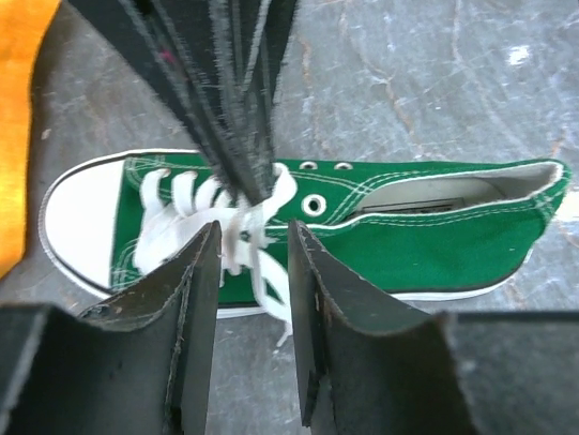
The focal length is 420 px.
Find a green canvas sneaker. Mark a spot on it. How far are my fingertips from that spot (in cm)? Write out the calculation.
Where the fingertips would meet: pixel (254, 232), depth ~ 14.9 cm
Green canvas sneaker: pixel (431, 230), depth ~ 18.4 cm
Forward = object depth - fingertip depth = 18.4 - 14.9 = 3.5 cm
Right of the fingertips ~ 7.7 cm
Down from the fingertips ~ 0.4 cm
Distance = sqrt(forward**2 + right**2 + down**2) = sqrt(3.5**2 + 7.7**2 + 0.4**2) = 8.5 cm
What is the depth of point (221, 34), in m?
0.096
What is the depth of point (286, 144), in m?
0.260
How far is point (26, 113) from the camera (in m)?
0.269
